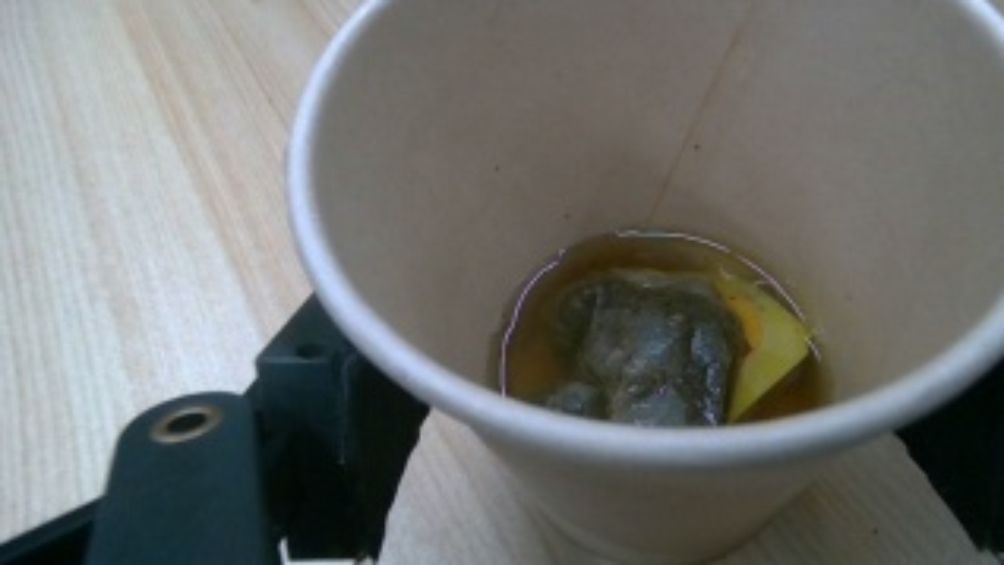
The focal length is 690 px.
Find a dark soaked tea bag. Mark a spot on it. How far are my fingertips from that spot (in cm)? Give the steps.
Where the fingertips would meet: at (640, 260), depth ≈ 11.2 cm
Dark soaked tea bag: at (648, 326), depth ≈ 10.9 cm
Forward = object depth - fingertip depth = 10.9 - 11.2 = -0.3 cm
Right of the fingertips ≈ 0.1 cm
Down from the fingertips ≈ 1.0 cm
Total distance = √(forward² + right² + down²) = √((-0.3)² + 0.1² + 1.0²) = 1.0 cm
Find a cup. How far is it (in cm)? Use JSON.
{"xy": [705, 67], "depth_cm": 9.8}
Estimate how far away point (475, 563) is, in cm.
11.9
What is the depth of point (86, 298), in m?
0.16
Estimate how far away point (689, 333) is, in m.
0.11
